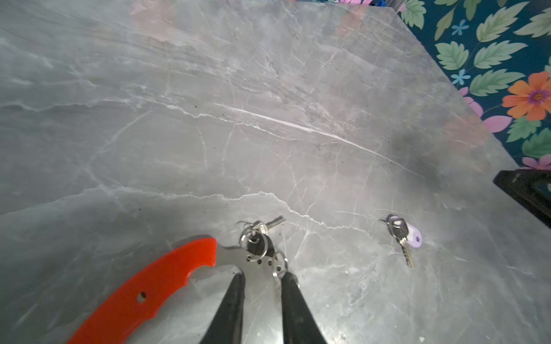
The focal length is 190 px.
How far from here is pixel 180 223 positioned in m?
0.161

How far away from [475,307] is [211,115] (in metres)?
0.369

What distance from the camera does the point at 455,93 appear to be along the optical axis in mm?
422

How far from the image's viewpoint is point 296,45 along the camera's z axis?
0.994 ft

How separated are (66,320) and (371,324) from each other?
23.8 centimetres

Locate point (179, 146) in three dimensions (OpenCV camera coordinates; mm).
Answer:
(-81, -24, 184)

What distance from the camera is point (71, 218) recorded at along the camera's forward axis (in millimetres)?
140

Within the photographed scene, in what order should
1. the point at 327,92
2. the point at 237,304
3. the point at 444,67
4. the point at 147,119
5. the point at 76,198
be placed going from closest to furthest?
the point at 237,304, the point at 76,198, the point at 147,119, the point at 327,92, the point at 444,67

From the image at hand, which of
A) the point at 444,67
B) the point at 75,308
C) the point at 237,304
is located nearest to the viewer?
the point at 237,304

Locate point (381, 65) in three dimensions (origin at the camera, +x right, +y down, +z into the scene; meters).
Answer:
(0.224, -0.193, 0.365)

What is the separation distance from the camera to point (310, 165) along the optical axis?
0.737 feet

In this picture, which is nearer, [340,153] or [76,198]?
[76,198]

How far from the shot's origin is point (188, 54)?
22.9 centimetres

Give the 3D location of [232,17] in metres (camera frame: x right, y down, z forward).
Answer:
(-0.046, -0.212, 0.278)

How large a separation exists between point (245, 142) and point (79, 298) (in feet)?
0.556

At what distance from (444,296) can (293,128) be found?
0.249 m

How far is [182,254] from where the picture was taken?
5.83 inches

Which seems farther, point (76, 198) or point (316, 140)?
point (316, 140)

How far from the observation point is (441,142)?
332 mm

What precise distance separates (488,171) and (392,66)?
0.249 metres

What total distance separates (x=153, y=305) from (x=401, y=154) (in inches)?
13.38

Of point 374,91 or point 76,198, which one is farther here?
point 374,91

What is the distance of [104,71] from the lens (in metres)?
0.189
